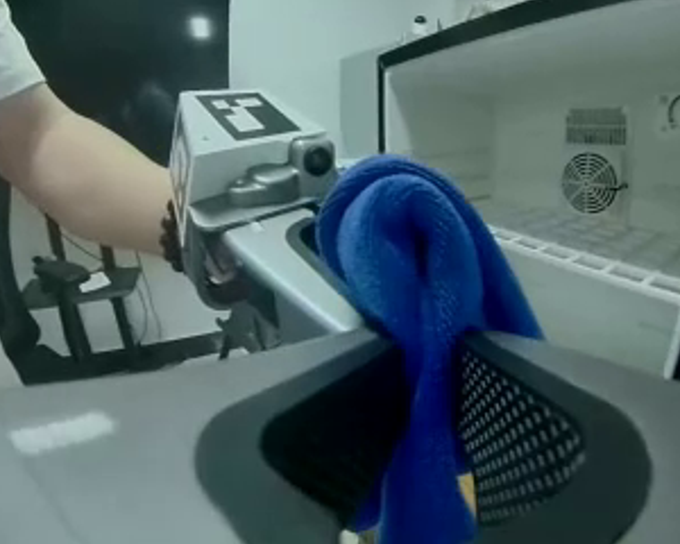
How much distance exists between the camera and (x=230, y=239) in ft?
0.570

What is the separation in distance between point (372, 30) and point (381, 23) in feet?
0.251

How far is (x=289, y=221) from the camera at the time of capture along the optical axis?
18.5 cm

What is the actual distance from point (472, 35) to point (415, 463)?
0.313m

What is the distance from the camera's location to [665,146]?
250mm

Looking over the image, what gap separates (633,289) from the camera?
0.675 ft

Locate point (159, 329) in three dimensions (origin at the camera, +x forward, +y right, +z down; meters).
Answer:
(1.723, -0.872, 0.307)

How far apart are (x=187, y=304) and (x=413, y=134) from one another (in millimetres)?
1596

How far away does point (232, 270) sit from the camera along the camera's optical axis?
19.5 centimetres

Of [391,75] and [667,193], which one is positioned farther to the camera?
[391,75]

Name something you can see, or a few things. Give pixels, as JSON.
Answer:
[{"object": "cloth", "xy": [415, 291]}]

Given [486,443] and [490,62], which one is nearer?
[486,443]

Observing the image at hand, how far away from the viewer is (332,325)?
0.420ft

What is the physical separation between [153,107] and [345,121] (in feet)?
3.115

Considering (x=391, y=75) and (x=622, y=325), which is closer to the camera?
(x=622, y=325)

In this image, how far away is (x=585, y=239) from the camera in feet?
0.993

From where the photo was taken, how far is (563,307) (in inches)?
10.92

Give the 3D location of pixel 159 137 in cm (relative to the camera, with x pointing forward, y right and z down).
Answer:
(117.4, -67.8, -44.3)
